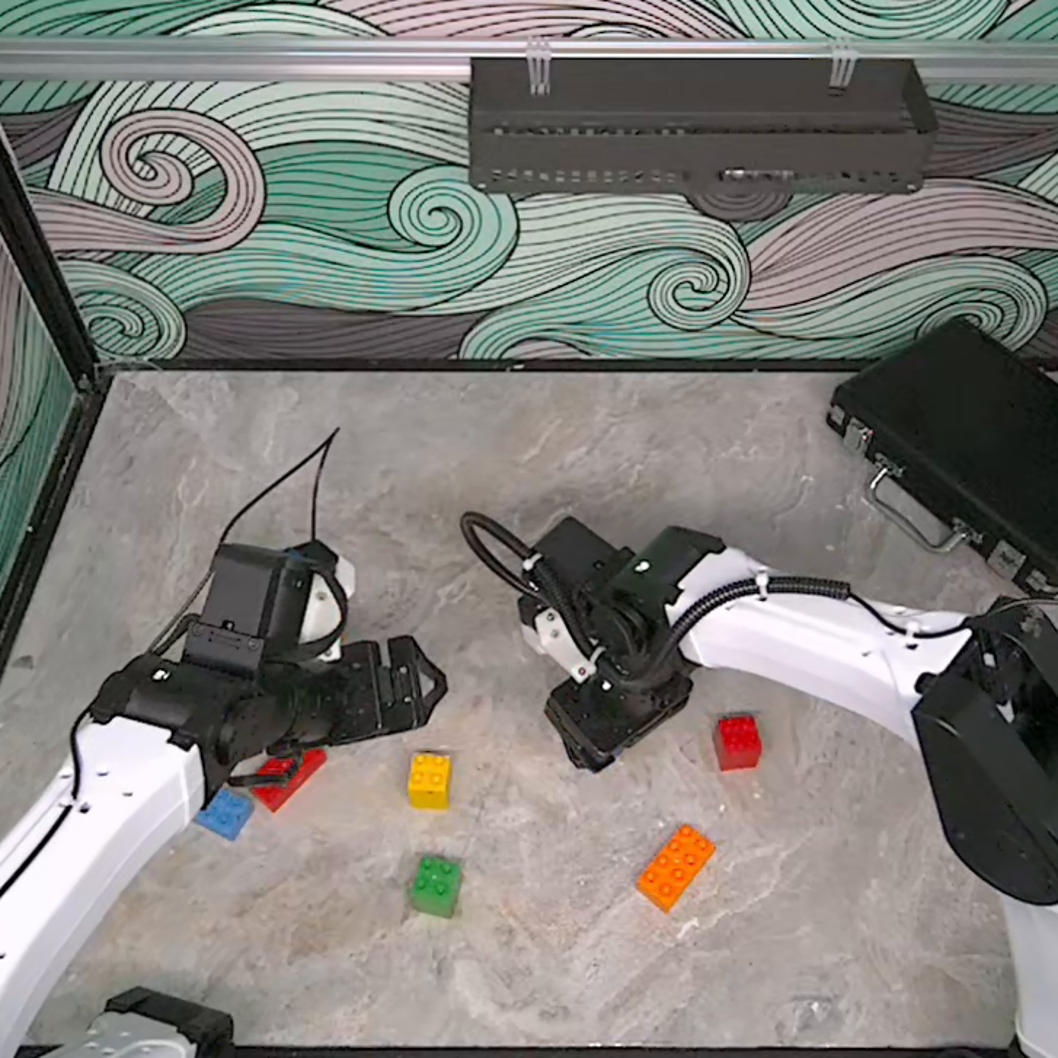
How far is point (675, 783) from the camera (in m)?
0.92
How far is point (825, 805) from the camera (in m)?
0.90
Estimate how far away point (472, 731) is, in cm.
94.8
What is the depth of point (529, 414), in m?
1.20
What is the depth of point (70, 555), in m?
1.07
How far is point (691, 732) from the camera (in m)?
0.94
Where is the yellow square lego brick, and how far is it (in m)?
(431, 777), 0.880 m
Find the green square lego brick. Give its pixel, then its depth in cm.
(435, 882), 82.2 cm
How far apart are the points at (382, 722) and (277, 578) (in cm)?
13.8
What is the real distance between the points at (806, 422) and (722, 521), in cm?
16.9
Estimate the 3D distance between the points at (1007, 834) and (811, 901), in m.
0.39
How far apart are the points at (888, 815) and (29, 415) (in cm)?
96.2
